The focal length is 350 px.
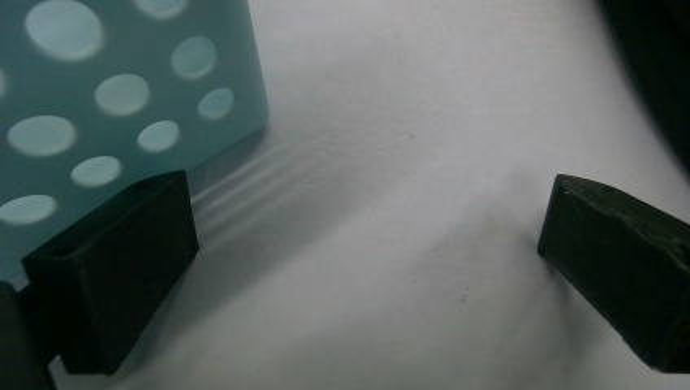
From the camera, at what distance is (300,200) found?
0.098 m

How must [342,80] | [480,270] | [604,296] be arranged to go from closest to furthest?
[604,296]
[480,270]
[342,80]

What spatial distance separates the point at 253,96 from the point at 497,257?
0.252ft

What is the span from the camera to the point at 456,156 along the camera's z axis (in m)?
0.105

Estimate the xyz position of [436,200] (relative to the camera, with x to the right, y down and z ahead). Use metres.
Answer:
(0.026, 0.002, 0.099)

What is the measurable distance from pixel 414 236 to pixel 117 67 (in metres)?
0.075

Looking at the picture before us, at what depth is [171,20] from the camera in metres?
0.062

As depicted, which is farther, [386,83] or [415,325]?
[386,83]

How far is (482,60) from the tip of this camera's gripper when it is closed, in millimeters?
65

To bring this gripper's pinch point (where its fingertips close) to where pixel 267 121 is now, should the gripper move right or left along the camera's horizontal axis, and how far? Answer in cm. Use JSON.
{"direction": "left", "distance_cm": 3.3}

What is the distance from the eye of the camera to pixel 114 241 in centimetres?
5.8

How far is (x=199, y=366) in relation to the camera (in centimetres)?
8.0

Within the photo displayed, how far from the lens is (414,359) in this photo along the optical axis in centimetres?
8.2

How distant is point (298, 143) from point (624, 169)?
3.84 inches

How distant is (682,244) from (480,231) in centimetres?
4.3

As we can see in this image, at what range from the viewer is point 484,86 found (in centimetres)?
11.6

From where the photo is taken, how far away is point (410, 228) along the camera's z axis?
0.312 ft

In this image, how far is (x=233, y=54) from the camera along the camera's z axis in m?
0.077

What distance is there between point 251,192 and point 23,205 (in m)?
0.048

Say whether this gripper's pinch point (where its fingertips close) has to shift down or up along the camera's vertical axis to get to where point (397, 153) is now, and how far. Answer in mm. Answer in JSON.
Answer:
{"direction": "up", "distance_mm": 19}

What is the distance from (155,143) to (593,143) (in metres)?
0.124

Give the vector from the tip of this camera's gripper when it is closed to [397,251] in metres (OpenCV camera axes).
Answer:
(0.004, 0.008, -0.020)

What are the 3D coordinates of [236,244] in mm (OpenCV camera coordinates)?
(-28, 13, 92)

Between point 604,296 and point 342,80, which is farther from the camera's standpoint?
point 342,80

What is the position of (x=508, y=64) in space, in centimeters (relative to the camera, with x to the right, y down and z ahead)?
(5.7, -4.5, 12.0)

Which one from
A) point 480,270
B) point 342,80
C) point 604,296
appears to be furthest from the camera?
point 342,80

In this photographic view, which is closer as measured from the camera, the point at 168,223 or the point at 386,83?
the point at 168,223
